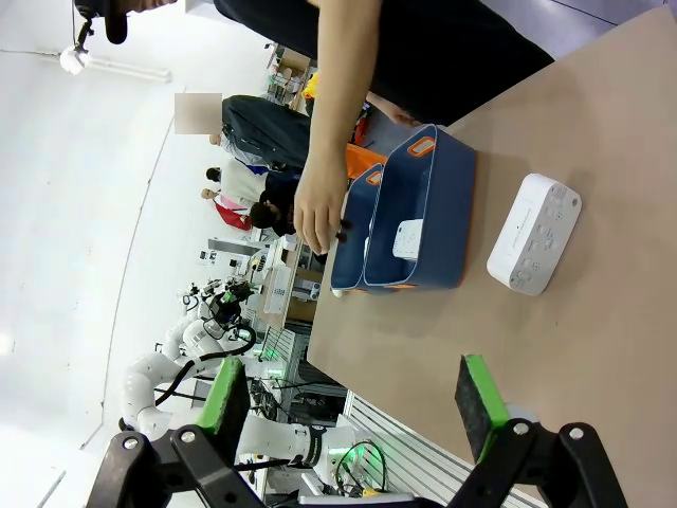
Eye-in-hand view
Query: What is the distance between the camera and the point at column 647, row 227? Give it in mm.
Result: 300 mm
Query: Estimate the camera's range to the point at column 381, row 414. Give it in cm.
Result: 101.2 cm
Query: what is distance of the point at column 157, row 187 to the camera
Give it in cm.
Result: 489.9 cm
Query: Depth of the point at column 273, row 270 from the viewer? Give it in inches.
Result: 91.1 in
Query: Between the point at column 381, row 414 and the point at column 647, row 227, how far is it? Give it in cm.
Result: 87.2 cm
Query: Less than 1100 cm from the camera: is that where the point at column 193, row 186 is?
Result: yes
